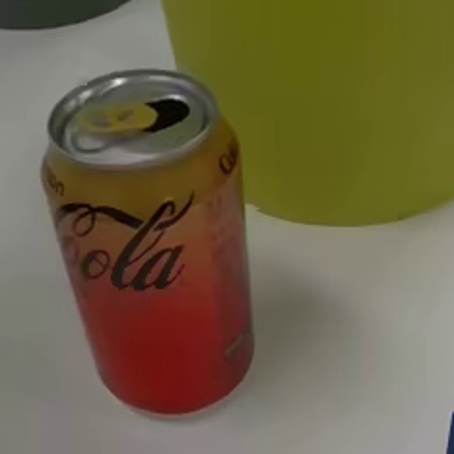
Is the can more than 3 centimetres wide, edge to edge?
Yep
